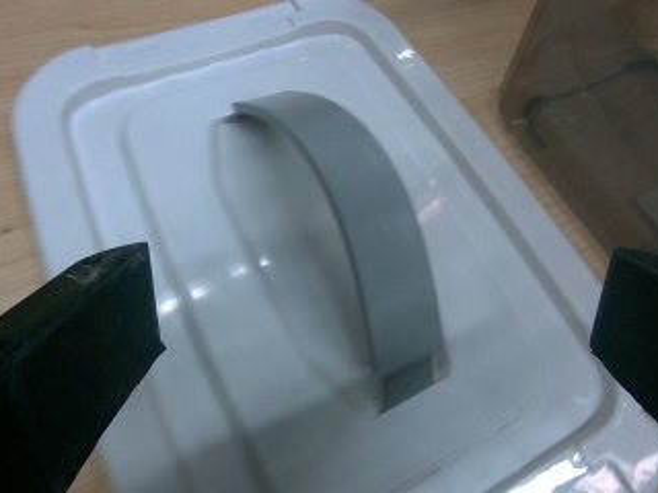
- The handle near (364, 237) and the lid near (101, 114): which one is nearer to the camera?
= handle
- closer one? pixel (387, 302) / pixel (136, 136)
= pixel (387, 302)
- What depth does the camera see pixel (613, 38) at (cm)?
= 24.1
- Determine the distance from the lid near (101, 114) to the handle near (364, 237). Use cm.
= 13.6
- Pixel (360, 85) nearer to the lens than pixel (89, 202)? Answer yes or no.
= no
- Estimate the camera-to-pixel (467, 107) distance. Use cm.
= 20.9
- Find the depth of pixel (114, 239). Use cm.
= 16.3
